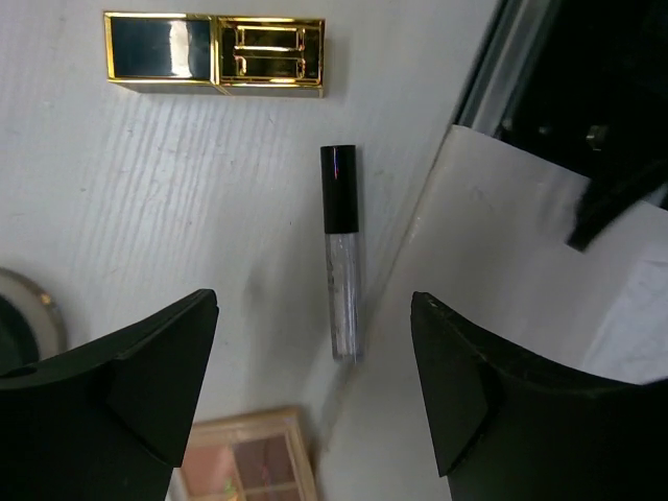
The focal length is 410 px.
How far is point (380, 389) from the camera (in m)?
0.184
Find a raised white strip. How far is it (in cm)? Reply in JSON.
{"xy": [500, 241], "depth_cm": 16.9}
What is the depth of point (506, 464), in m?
0.070
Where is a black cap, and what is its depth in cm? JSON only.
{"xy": [339, 190], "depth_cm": 15.7}
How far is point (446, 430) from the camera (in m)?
0.105
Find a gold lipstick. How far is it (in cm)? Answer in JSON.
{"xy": [213, 65], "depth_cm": 13.7}
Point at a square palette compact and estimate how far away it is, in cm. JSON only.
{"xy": [251, 453], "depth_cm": 18.4}
